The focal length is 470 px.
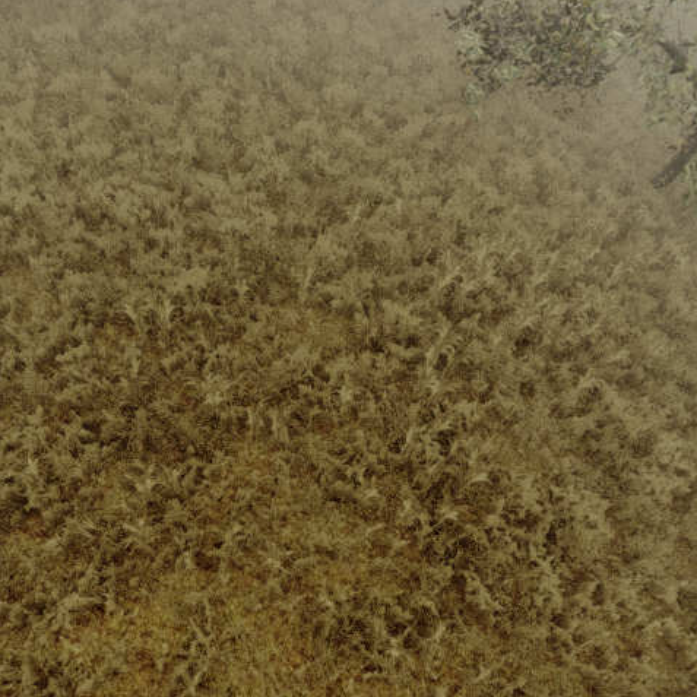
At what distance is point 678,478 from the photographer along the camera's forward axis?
6.26 m

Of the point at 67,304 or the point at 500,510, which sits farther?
the point at 67,304

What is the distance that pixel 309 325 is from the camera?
284 inches

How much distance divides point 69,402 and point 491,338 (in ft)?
19.5

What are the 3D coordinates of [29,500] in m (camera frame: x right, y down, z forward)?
(-3.28, 1.58, 4.72)

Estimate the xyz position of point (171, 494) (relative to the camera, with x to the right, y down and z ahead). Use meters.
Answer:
(-2.04, 1.70, 5.28)

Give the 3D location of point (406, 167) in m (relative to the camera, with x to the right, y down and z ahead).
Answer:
(1.15, -3.54, 9.52)

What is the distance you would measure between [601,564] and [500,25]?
9216 millimetres

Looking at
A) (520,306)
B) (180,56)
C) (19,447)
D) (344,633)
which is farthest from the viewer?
(180,56)

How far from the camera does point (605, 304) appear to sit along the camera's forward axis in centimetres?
762

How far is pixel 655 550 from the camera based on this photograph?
18.1ft

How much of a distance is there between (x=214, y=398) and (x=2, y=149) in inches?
238

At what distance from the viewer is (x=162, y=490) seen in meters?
5.11

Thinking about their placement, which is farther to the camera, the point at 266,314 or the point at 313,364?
the point at 266,314

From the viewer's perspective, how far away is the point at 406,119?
35.8 feet

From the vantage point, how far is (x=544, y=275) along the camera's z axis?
7903 millimetres

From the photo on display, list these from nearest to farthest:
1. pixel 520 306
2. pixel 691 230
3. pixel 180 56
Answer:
pixel 520 306 → pixel 691 230 → pixel 180 56

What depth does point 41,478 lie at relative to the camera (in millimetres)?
5021

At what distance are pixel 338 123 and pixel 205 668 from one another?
10.2 meters

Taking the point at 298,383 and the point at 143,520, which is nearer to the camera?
the point at 143,520

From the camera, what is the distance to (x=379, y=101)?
37.0 feet

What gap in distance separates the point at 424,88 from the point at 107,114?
23.4 ft

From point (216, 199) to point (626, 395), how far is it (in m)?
7.31
